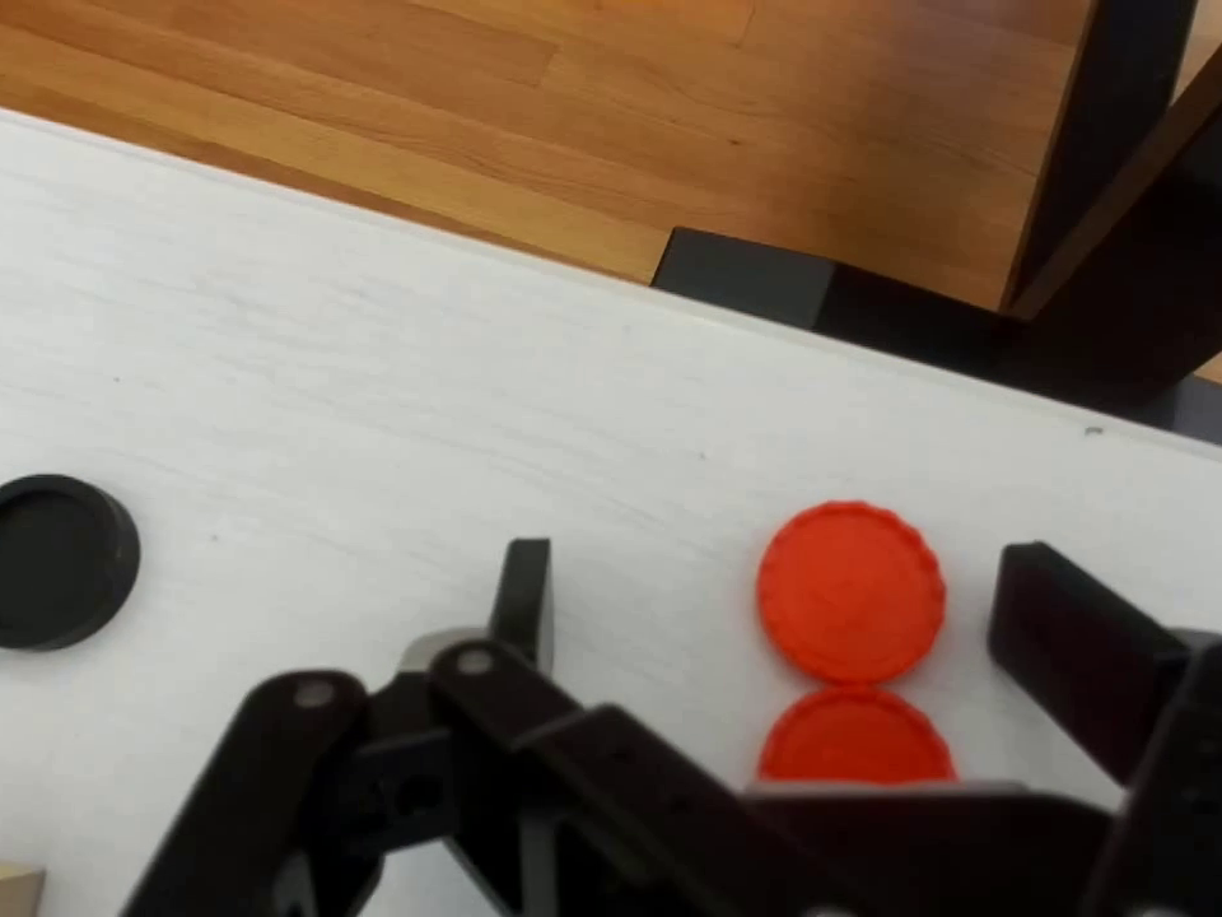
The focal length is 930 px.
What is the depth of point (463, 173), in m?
0.937
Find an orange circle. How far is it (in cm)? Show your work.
Position in the image: (849, 577)
Endpoints: (758, 592), (945, 592)
Size in pixels = 945 - 758 = 187 px
Actual size: about 3.1 cm
Distance from the camera = focal length * actual size / size in pixels = 930 * 3.1 / 187 = 15.4 cm
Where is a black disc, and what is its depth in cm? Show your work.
Position in the image: (40, 564)
Endpoints: (40, 475), (40, 648)
Size in pixels = 648 - 475 = 173 px
Actual size: about 3.1 cm
Distance from the camera = focal length * actual size / size in pixels = 930 * 3.1 / 173 = 16.7 cm
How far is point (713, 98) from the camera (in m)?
0.956
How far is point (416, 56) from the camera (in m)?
0.985
